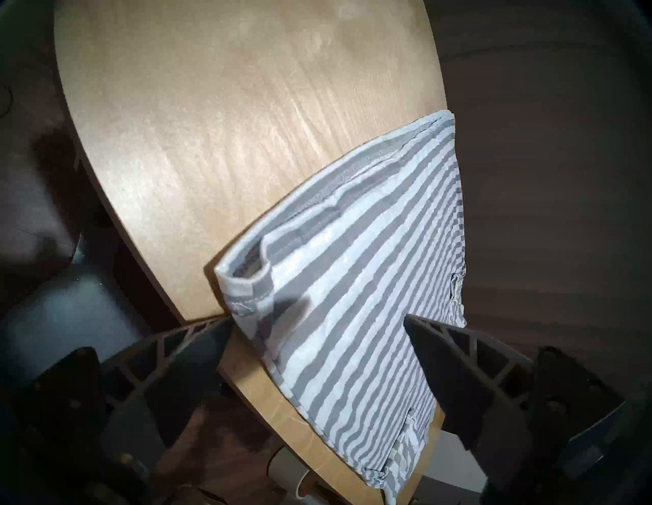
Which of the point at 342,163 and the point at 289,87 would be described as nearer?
the point at 289,87

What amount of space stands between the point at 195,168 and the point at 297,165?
0.06m

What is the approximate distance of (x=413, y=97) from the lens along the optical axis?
0.31 meters

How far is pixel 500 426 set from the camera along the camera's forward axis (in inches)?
2.02

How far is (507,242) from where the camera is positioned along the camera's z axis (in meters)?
1.01

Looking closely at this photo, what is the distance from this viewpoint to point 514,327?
1.19 m

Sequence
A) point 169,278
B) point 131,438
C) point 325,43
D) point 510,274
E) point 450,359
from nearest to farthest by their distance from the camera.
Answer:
1. point 131,438
2. point 450,359
3. point 169,278
4. point 325,43
5. point 510,274

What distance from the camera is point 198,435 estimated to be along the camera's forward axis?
78.3 cm

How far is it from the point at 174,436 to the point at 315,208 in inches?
5.24

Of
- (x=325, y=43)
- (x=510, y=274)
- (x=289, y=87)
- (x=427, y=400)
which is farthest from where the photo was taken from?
(x=510, y=274)

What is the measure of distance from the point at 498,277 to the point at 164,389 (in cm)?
138.4

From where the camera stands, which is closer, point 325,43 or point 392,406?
point 325,43

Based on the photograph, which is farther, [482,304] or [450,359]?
[482,304]

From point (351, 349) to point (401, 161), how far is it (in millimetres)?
201

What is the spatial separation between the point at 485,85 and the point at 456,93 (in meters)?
0.11

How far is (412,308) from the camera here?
33.7 cm

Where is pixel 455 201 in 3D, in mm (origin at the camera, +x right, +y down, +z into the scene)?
(294, -110, 525)

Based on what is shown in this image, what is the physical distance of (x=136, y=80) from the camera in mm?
78

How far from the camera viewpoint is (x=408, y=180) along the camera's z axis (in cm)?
28.9

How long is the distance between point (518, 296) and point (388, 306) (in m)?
1.23

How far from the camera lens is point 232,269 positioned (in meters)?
0.11

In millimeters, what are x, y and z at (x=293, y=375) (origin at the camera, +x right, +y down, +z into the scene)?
(-18, 80, 156)

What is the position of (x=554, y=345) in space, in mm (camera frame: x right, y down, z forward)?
(1250, 508, 1093)
